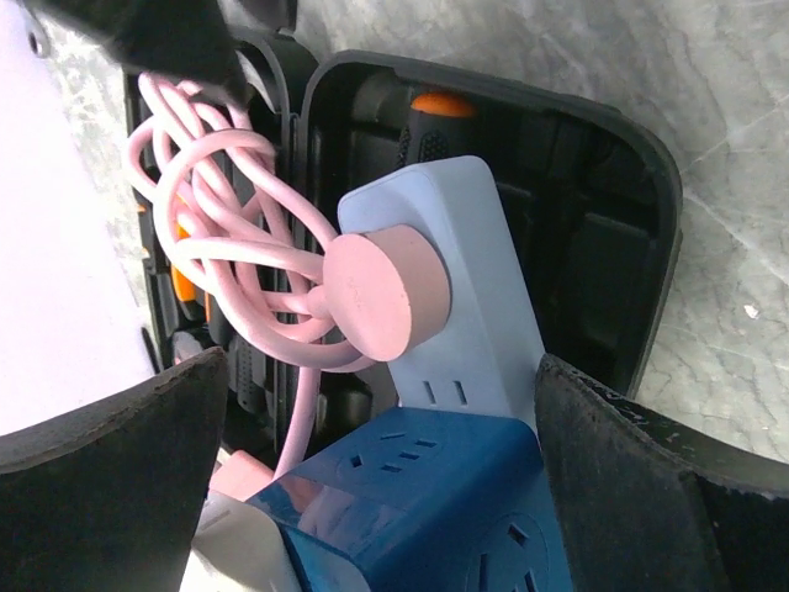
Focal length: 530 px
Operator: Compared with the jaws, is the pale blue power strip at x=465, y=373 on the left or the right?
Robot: Right.
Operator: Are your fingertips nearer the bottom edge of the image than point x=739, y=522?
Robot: No.
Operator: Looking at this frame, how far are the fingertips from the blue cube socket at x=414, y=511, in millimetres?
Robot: 44 mm.
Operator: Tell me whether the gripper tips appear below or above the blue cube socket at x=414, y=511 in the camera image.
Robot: Above.
